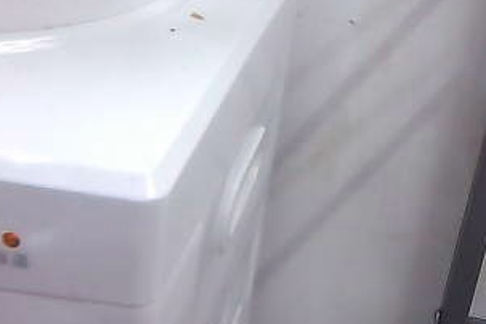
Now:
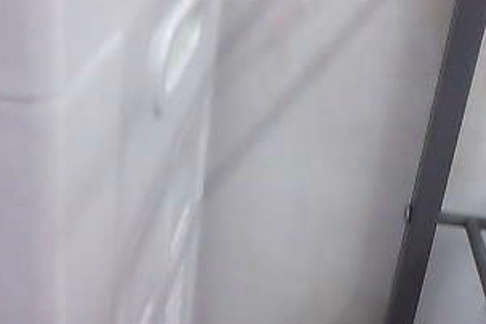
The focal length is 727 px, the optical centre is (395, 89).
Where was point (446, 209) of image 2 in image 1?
[473, 314]
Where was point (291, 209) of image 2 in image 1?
[330, 303]
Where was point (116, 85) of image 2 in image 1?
[194, 261]
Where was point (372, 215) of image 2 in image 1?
[405, 313]
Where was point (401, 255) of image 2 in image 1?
out of view
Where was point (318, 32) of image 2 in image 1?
[362, 150]
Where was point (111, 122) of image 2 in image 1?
[188, 290]
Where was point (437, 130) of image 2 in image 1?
[466, 243]
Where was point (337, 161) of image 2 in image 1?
[374, 263]
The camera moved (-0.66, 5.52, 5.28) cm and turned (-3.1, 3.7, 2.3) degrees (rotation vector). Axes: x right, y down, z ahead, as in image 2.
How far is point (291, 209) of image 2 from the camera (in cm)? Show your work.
Same point in image 1: (330, 303)
Lens distortion: small
Corrected for the turn = (330, 303) rotated by (3.1, -3.7, -2.3) degrees = (291, 266)
Disparity in y = 266 − 209 = 57 px
Pixels from centre = 266 − 89 = 177 px
Depth = (focal length × move down − pixels from centre × move ahead) / disparity = (727 × 5.52 − 177 × 5.28) / 57 = (4013.04 − 934.56) / 57 = 3078.48 / 57 = 54.0 cm
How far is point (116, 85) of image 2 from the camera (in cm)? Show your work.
Same point in image 1: (194, 261)
Lens distortion: small
Corrected for the turn = (194, 261) rotated by (3.1, -3.7, -2.3) degrees = (152, 232)
Disparity in y = 232 − 85 = 147 px
Pixels from centre = 232 − 89 = 143 px
Depth = (focal length × move down − pixels from centre × move ahead) / disparity = (727 × 5.52 − 143 × 5.28) / 147 = (4013.04 − 755.04) / 147 = 3258 / 147 = 22.2 cm
